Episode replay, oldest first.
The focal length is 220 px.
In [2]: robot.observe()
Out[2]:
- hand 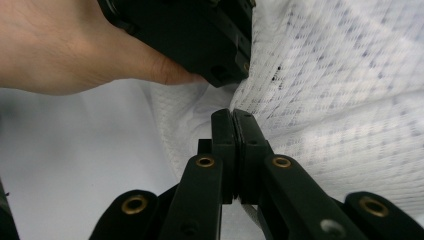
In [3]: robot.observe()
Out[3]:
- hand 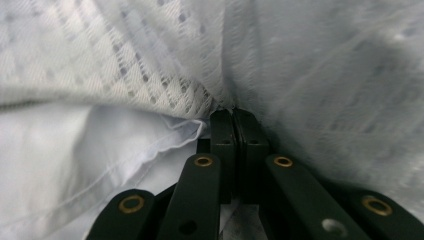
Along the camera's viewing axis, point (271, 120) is 9.1 centimeters out.
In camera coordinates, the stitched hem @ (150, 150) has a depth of 11.4 centimeters.
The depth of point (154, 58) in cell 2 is 11.7 centimeters.
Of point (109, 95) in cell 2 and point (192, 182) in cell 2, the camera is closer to point (192, 182) in cell 2.
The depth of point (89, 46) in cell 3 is 9.8 centimeters.
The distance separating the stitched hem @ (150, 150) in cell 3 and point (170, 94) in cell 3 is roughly 3.3 centimeters.
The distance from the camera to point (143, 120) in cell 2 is 22.0 centimeters.
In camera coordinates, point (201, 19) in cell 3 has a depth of 9.0 centimeters.
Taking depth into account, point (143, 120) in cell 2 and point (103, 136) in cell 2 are 4.0 centimeters apart.
